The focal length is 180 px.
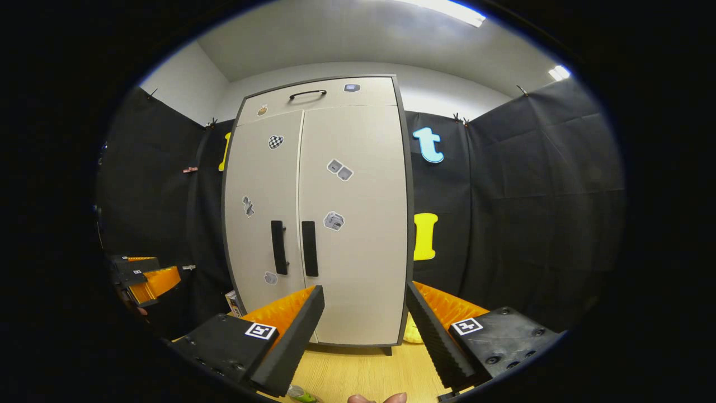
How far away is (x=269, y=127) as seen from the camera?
0.42m

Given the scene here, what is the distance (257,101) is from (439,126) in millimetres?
1123

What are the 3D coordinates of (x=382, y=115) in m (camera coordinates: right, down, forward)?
(0.062, -0.264, 0.406)

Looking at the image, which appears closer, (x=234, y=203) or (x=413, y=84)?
(x=234, y=203)

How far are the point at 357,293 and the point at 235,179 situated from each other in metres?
0.48

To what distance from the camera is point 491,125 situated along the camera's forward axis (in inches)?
31.99

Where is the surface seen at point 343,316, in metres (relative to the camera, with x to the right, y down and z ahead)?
(-0.041, 0.324, 0.381)

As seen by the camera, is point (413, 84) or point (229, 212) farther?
point (413, 84)

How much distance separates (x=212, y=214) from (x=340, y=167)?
995mm

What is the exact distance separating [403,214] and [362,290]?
0.22 m

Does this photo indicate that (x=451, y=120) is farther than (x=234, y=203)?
Yes

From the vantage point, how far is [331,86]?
0.43 metres

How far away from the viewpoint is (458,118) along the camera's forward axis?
1.09 m

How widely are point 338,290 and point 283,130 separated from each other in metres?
0.49

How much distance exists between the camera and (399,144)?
39.9 cm

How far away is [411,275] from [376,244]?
12.2cm

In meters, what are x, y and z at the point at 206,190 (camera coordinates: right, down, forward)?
(-0.977, -0.111, 0.835)

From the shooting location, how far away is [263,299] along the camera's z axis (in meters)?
0.41

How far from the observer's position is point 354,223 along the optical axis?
386mm

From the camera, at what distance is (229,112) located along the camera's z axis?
1.11 metres

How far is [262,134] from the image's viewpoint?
42.5 centimetres
